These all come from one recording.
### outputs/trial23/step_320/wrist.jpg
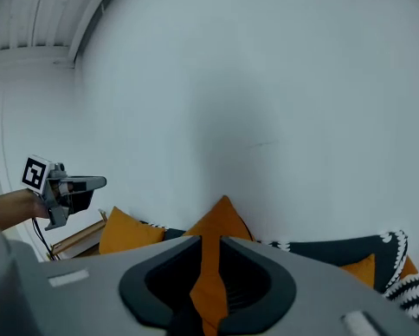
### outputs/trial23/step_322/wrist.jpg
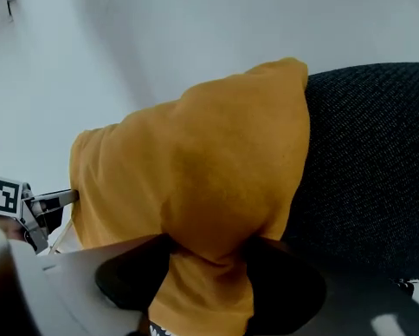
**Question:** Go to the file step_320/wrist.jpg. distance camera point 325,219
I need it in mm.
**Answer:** 336 mm.

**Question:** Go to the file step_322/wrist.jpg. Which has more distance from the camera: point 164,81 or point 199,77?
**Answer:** Point 164,81.

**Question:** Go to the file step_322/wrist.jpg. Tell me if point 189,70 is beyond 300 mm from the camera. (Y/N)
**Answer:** N.

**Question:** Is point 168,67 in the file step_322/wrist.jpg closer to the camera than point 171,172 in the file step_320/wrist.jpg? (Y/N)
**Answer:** Y.

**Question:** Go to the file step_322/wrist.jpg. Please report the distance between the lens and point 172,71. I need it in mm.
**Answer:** 202 mm.

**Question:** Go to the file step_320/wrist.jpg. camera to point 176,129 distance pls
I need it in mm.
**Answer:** 542 mm.

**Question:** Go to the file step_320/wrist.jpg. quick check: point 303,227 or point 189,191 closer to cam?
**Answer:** Point 303,227.

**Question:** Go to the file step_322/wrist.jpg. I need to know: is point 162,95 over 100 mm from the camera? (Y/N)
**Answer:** Y.

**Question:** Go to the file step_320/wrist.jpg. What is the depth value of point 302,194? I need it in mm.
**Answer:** 363 mm.

